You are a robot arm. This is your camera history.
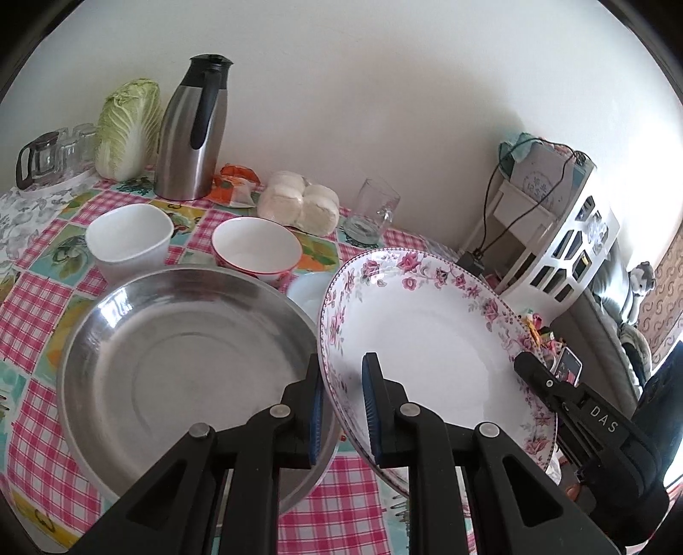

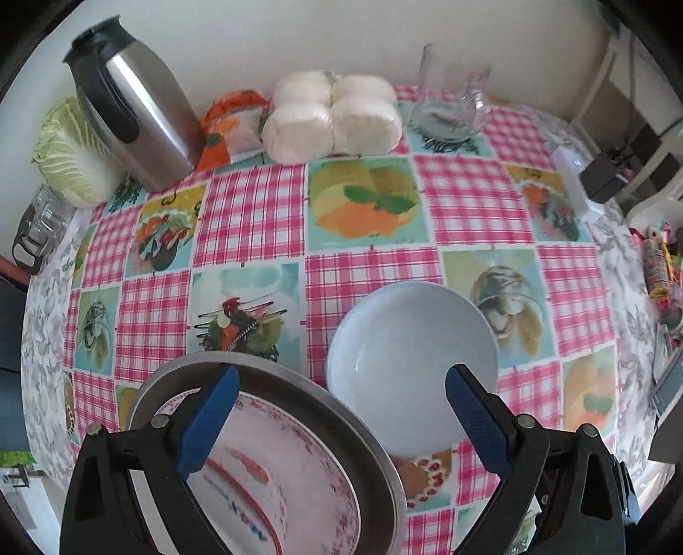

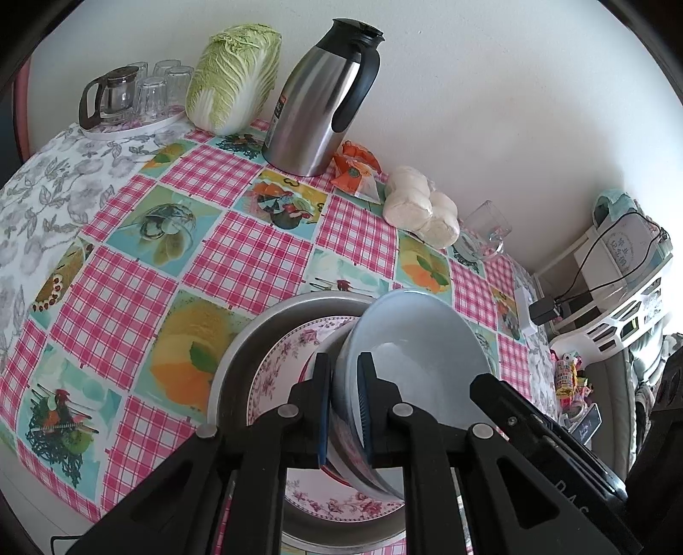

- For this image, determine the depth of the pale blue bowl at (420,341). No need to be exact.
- about 6 in
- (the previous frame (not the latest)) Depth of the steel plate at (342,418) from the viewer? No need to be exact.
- about 6 in
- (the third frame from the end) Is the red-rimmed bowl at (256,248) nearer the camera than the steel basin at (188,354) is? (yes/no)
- no
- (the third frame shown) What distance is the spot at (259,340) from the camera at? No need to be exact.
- about 8 in
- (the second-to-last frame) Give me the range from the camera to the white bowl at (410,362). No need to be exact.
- about 7 in
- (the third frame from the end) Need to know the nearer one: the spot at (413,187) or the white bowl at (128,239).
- the white bowl at (128,239)
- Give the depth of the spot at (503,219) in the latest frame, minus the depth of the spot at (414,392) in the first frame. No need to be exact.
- 13 in
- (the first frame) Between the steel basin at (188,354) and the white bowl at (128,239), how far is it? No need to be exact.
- about 8 in
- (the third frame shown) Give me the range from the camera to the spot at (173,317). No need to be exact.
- about 9 in
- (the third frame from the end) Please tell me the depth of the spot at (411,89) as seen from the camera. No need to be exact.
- about 18 in
